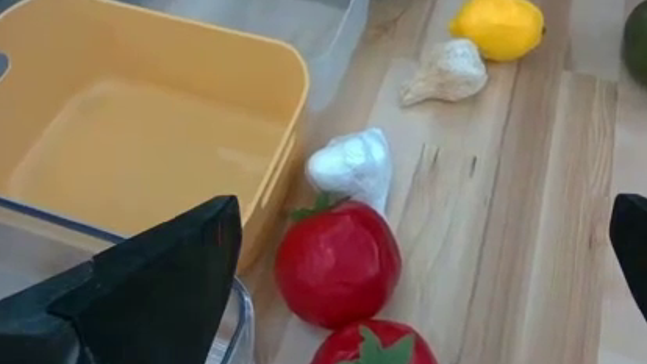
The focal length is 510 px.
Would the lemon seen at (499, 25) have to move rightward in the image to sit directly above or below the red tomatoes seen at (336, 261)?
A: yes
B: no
B
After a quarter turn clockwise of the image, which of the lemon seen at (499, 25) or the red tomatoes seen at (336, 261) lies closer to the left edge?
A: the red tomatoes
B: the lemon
A
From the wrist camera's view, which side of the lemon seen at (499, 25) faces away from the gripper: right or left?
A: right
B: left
A
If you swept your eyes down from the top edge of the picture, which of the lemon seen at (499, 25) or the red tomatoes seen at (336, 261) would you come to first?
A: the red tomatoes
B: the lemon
B
